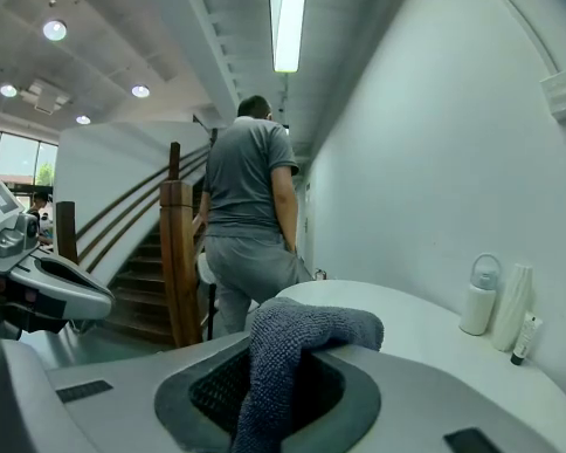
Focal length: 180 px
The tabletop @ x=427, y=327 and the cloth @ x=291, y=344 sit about 56 cm from each other.
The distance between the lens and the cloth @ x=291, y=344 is 7 cm.
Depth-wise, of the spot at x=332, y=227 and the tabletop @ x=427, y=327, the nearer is the tabletop @ x=427, y=327.
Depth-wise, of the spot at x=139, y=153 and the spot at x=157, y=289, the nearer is the spot at x=157, y=289.
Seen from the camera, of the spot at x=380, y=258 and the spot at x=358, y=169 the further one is the spot at x=358, y=169.
